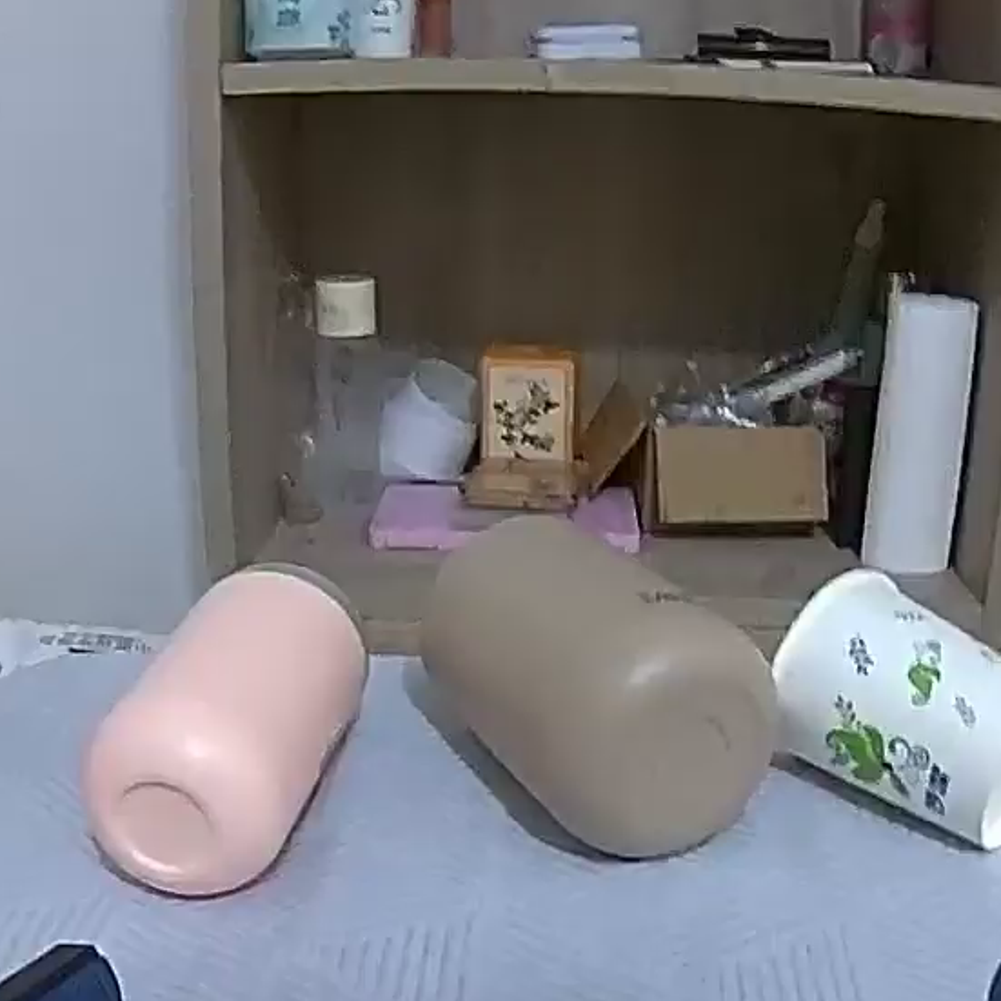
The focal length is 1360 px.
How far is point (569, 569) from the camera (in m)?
0.415
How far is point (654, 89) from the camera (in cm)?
71.3
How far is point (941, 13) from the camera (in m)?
0.870
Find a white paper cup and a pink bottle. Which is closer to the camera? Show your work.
White paper cup: pixel (891, 696), depth ≈ 40.7 cm
Pink bottle: pixel (206, 762), depth ≈ 35.2 cm
Comparison: 35.2 < 40.7
Closer: pink bottle
